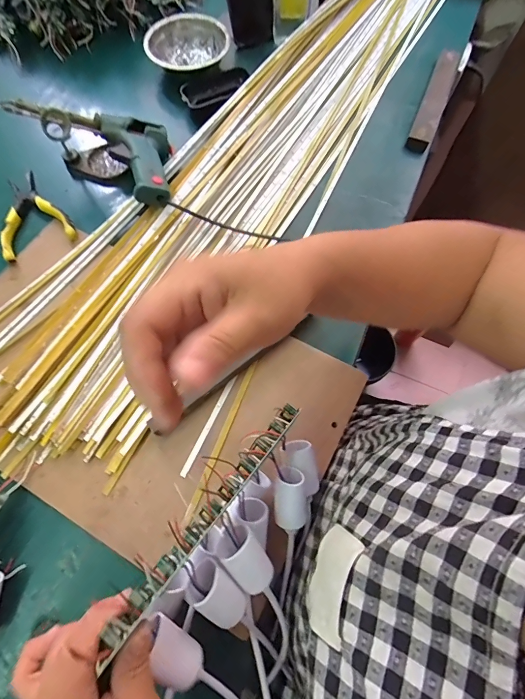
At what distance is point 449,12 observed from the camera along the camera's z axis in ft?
1.689

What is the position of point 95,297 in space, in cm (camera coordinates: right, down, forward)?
(-18.5, -5.8, 39.1)

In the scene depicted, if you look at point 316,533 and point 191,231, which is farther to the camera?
point 191,231

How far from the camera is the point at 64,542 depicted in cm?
33.3

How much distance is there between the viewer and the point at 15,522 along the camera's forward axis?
33.6 centimetres

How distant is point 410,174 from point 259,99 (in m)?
0.228

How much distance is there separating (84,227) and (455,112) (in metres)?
0.733

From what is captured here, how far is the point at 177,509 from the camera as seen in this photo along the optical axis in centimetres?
33.7

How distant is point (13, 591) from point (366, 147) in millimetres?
631

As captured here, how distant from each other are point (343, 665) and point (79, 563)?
244mm

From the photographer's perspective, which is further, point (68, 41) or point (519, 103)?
point (519, 103)

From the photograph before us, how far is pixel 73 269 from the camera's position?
1.397 ft

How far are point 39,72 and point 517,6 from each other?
0.719 metres

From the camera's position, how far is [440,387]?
1.096 meters

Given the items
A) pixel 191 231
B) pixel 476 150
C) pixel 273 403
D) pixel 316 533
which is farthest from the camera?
pixel 476 150

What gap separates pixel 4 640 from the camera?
0.306 meters

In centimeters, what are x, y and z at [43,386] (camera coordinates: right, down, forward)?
(-22.3, 3.7, 36.0)

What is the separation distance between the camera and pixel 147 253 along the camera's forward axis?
41.0 centimetres

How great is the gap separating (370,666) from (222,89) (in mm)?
647

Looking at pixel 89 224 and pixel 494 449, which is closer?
pixel 494 449

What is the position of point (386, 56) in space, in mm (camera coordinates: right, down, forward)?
(186, -439, 527)

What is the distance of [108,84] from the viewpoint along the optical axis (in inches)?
21.94

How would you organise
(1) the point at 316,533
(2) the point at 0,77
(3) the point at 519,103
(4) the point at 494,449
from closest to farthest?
(4) the point at 494,449
(1) the point at 316,533
(2) the point at 0,77
(3) the point at 519,103
